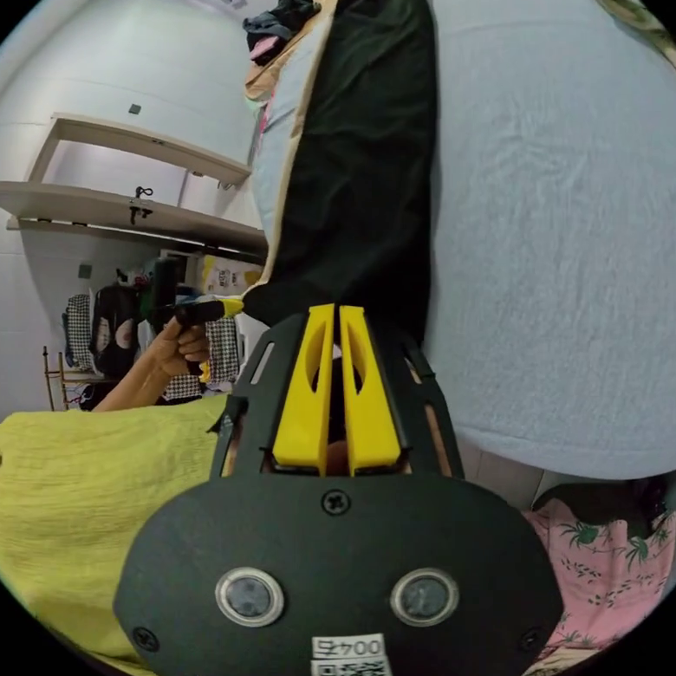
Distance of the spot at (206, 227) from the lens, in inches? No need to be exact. 59 inches
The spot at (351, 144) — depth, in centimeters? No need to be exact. 32 centimeters
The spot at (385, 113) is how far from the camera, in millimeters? 278 millimeters
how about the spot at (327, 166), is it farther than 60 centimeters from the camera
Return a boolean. false
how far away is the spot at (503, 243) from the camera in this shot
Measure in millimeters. 225 millimeters
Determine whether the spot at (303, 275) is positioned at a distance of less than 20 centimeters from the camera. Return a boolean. false
